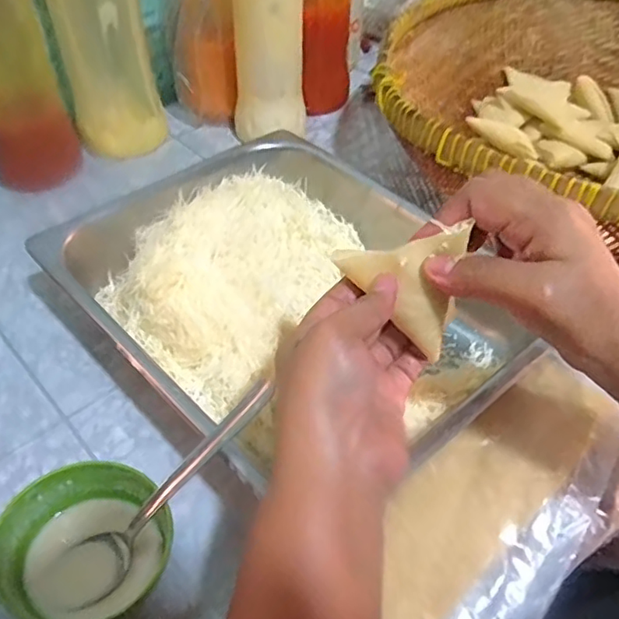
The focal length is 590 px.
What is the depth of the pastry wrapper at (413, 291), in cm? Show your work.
Edge pixels: (432, 234), (432, 365)
True size ≈ 6.7 cm
Size in pixels = 365 − 234 = 131 px
Depth = focal length × true size / size in pixels = 590 × 6.7 / 131 = 30.2 cm
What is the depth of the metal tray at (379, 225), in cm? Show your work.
Edge pixels: (28, 241), (527, 346)
True size ≈ 38.4 cm
Size in pixels = √((527 − 28)² + (346 − 241)²) = 510 px
Depth = focal length × true size / size in pixels = 590 × 38.4 / 510 = 44.4 cm
